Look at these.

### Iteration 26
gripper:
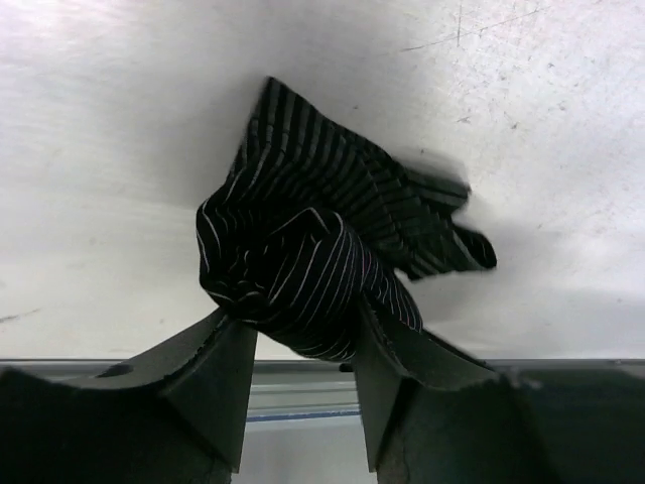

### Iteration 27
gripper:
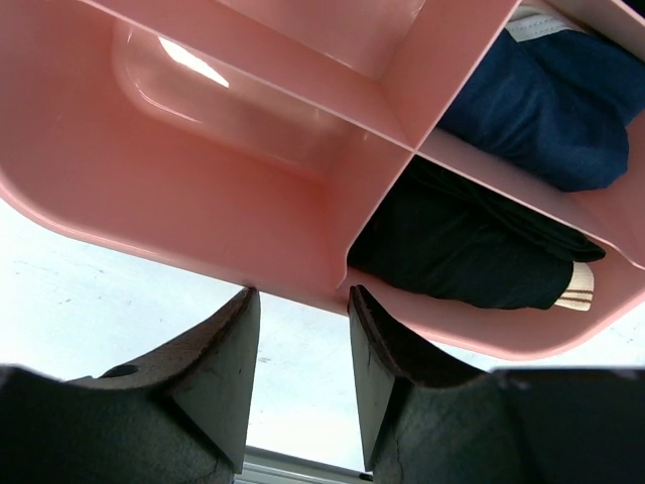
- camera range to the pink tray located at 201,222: 13.2cm.
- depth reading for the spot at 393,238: 15.3cm.
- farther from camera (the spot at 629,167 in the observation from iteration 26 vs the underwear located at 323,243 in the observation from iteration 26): The spot at 629,167 in the observation from iteration 26.
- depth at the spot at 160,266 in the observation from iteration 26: 18.3cm.
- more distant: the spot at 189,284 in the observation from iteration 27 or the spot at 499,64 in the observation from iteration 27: The spot at 189,284 in the observation from iteration 27.
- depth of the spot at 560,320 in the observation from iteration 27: 17.4cm.
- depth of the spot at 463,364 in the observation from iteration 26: 7.8cm.
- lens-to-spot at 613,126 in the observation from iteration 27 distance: 15.1cm.
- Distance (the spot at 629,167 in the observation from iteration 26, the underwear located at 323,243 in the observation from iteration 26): 17.3cm.
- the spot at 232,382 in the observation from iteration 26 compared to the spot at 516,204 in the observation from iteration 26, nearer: The spot at 232,382 in the observation from iteration 26.
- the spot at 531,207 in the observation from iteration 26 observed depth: 20.4cm.
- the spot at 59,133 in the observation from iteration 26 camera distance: 12.8cm.
